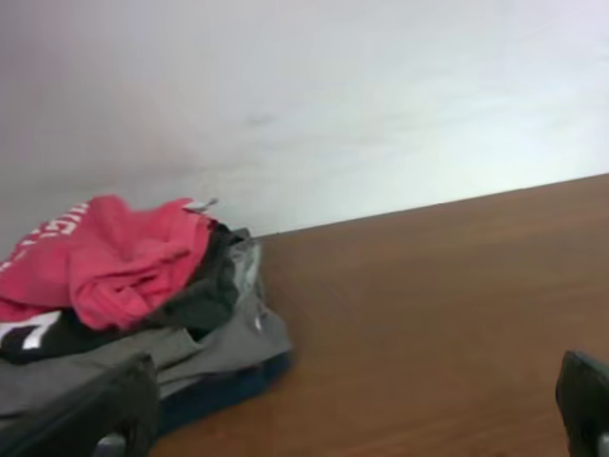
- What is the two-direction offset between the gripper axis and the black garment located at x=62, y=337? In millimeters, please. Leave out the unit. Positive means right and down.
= [-239, 149]
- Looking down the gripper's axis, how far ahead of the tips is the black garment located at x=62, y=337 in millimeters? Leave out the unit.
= 184
